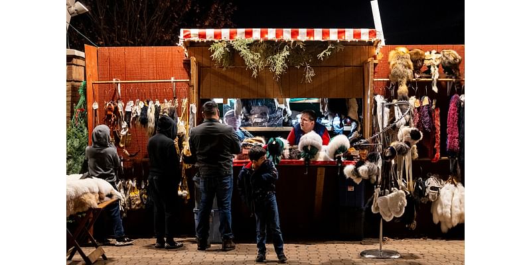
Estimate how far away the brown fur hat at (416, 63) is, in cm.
879.7
